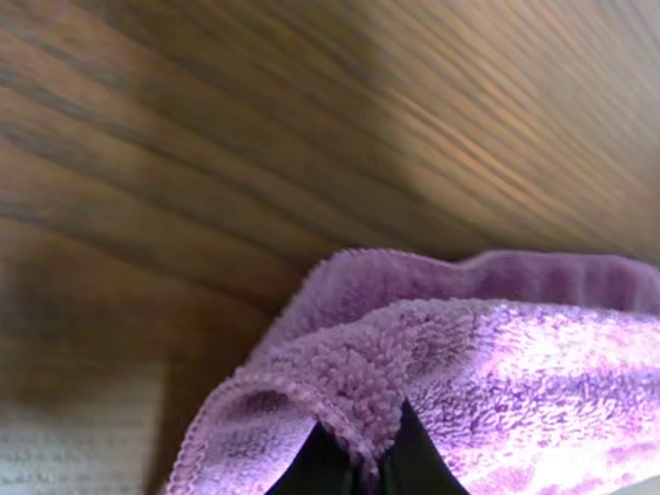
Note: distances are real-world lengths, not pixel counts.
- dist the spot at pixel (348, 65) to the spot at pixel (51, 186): 0.087 m
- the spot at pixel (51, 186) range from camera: 0.101 m
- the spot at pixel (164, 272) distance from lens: 0.114 m
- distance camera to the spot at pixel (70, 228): 0.103 m
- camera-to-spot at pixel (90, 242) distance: 0.105 m
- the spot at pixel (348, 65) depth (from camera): 0.137 m
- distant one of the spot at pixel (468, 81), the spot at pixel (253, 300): The spot at pixel (468, 81)
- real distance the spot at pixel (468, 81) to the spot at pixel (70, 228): 0.139 m
